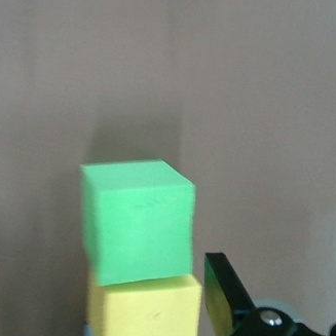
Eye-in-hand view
TCP lateral offset to the green cube at (137, 217) (inches) = right: 1.0
forward gap from the jaw tips along the tool axis to the green cube at (137, 217) (inches) = 2.6
